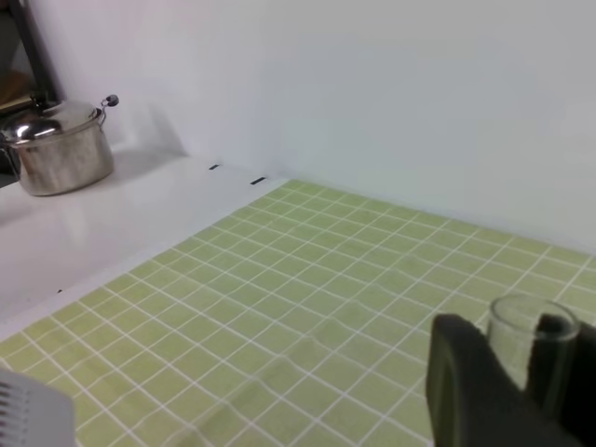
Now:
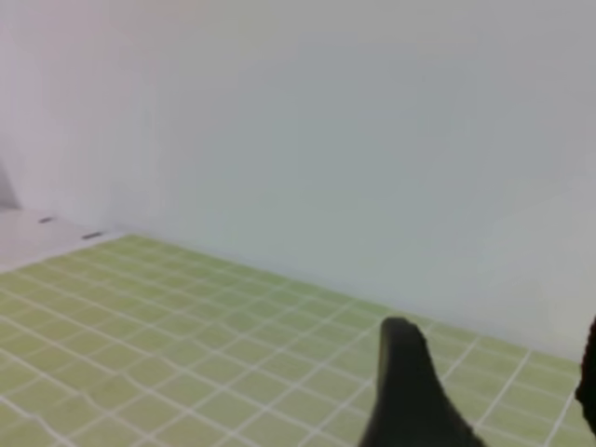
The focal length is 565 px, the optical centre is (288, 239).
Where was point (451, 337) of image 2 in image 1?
out of view
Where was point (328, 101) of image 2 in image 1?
[485, 61]
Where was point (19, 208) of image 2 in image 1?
[186, 155]
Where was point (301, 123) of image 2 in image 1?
[458, 81]
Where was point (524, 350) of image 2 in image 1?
out of view
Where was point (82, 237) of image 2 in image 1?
[251, 183]
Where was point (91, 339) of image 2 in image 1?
[300, 288]
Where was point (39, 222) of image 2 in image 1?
[210, 169]
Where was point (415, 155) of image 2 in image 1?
[576, 110]
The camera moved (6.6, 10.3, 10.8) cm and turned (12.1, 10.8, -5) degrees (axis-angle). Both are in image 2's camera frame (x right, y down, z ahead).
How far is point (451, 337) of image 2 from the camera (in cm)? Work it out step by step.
Same point in image 1: out of view, so can't triangulate
Depth by eye ≈ 56.1 cm
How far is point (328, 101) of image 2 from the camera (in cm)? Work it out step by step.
Same point in image 1: (485, 61)
Lens distortion: small
With the camera's turn undone = (485, 61) rotated by (-12.1, -10.8, 5) degrees = (375, 203)
Shift in y = 203 − 101 = 102 px
Pixels from centre = 203 − 239 = -36 px
Depth = (focal length × move down − pixels from centre × move ahead) / shift = (565 × 10.3 − (-36) × 10.8) / 102 = (5819.5 − (-388.8)) / 102 = 6208.3 / 102 = 60.9 cm
